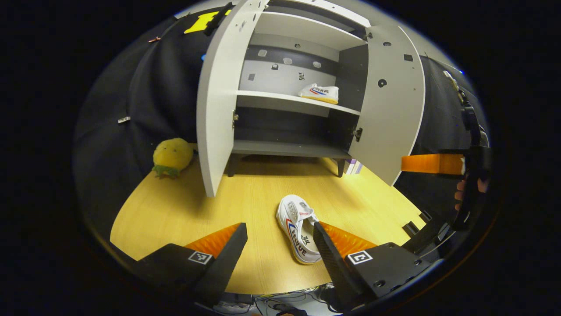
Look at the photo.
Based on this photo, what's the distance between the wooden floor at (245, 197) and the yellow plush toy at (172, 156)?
33.3 centimeters
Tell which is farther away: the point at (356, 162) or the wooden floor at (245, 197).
the point at (356, 162)
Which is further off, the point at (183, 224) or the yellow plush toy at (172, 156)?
the yellow plush toy at (172, 156)
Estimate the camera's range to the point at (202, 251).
7.6 centimeters
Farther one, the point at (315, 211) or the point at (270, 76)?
the point at (270, 76)
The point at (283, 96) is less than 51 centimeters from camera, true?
yes
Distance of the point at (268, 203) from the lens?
39.6 centimeters
